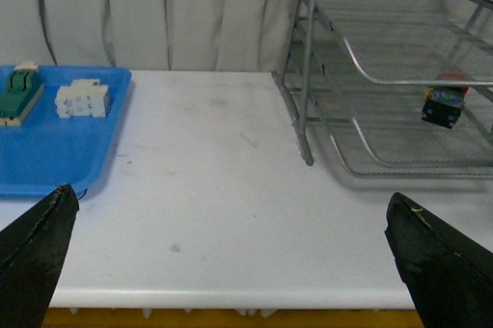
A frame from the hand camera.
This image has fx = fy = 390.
1. How wide does the white component at (85, 97) measure? No need to be exact.
Around 8 centimeters
